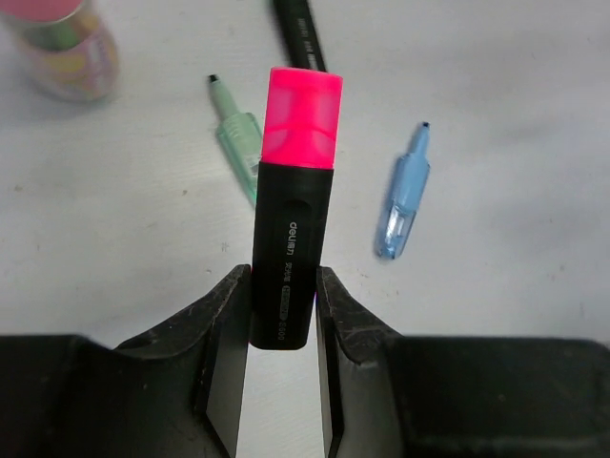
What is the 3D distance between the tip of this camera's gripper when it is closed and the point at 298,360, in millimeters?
148

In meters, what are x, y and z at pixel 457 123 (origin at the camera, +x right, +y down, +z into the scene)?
(0.140, -0.095, 0.324)

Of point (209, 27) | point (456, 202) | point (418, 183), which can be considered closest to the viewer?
point (209, 27)

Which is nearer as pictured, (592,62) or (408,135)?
(408,135)

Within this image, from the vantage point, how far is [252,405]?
264 mm

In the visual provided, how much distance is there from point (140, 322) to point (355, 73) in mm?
239

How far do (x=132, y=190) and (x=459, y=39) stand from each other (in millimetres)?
299

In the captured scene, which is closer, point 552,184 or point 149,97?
point 149,97

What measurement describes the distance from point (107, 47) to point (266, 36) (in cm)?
11.5

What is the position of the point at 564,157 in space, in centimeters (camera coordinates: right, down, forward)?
(26.5, -7.4, 36.7)

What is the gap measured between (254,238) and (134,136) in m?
0.148

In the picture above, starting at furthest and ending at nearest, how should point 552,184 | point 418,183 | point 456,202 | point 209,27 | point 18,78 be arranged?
point 552,184
point 456,202
point 418,183
point 209,27
point 18,78

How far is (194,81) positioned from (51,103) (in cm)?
8.8

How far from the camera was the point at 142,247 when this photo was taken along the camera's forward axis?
24.1 cm

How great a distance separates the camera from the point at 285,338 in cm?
14.7

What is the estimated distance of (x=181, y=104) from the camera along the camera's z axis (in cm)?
24.9

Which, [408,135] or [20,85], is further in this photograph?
[408,135]

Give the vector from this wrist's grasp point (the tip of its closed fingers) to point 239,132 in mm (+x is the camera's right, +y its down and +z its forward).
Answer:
(-33, -84, 100)

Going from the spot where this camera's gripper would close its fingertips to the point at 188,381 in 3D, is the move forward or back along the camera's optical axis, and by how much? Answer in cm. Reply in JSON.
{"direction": "back", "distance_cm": 8.5}

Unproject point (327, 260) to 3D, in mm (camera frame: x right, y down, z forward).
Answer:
(22, 21, 283)

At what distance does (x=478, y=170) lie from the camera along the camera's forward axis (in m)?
0.331

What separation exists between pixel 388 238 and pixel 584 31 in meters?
0.316

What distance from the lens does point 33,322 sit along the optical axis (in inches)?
8.70

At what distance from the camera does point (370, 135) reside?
29.6 centimetres

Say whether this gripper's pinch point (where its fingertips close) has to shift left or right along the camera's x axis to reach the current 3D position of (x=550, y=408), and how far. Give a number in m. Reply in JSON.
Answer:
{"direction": "right", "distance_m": 0.026}

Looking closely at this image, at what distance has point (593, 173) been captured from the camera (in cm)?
38.0

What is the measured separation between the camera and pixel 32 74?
0.727 feet
